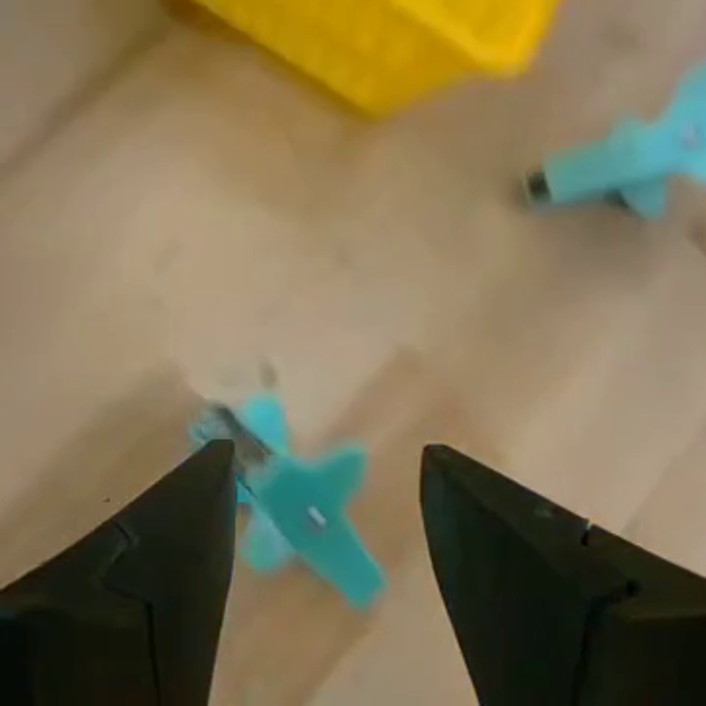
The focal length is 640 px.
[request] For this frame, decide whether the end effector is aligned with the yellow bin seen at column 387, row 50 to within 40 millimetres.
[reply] no
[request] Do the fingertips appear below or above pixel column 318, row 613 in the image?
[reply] above
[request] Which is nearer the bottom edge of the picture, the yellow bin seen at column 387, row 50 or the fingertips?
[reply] the fingertips
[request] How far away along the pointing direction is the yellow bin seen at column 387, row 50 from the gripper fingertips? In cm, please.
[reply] 5.3 centimetres
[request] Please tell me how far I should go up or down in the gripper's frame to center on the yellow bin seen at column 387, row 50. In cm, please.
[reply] 7.1 centimetres up
